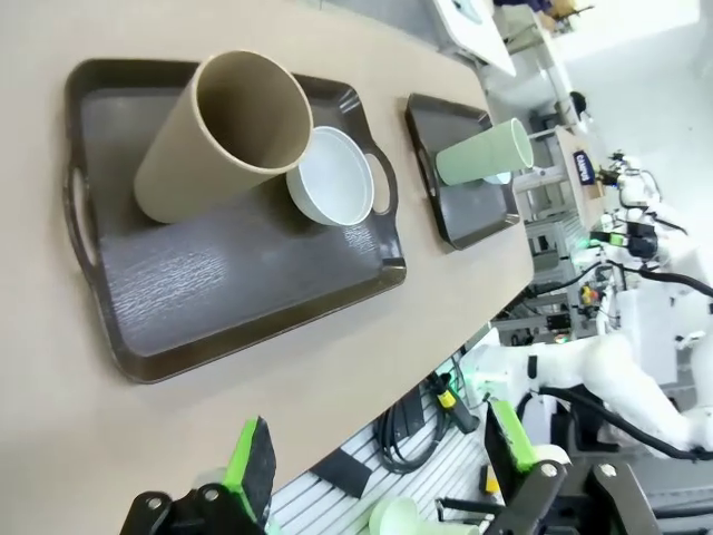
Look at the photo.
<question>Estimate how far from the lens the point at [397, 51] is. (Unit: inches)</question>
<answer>Close to 26 in.</answer>
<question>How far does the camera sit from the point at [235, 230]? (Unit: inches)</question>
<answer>That's 15 in.</answer>
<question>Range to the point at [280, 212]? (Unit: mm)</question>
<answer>It's roughly 422 mm from the lens.</answer>
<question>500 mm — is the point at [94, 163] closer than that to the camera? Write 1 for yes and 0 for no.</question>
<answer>1</answer>
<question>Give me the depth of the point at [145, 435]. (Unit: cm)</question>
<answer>Around 28 cm.</answer>
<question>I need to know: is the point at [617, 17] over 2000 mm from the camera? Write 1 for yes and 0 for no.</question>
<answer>1</answer>
